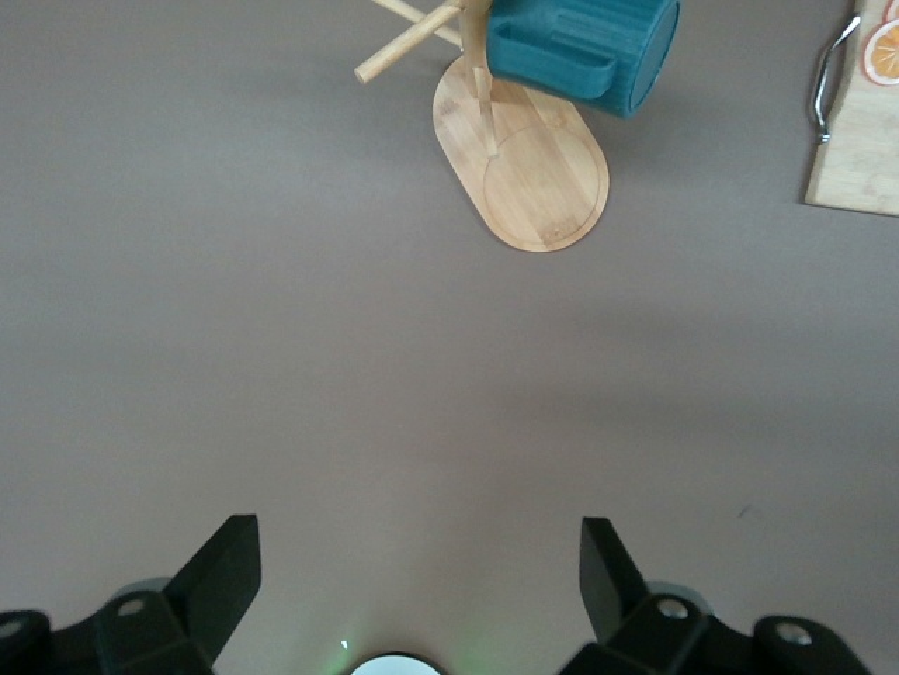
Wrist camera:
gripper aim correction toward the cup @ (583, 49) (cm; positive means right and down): 9, -22
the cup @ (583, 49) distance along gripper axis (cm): 17
